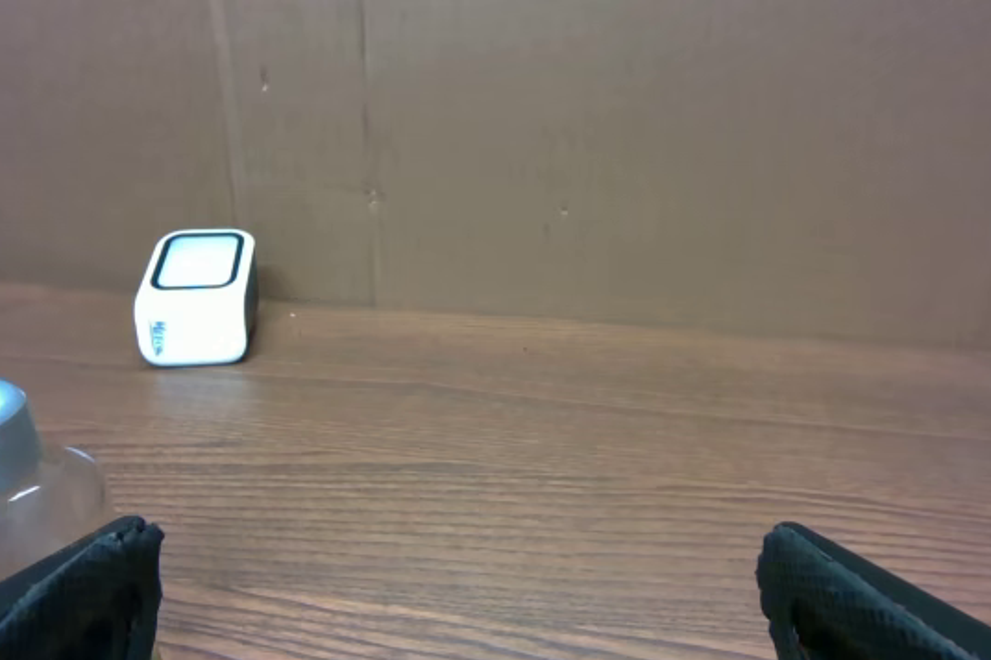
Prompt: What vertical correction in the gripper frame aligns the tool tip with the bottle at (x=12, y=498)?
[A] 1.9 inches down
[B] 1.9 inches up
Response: A

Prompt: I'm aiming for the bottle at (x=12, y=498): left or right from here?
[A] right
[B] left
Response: B

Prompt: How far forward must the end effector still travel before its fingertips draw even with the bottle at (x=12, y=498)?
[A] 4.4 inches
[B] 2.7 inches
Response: B

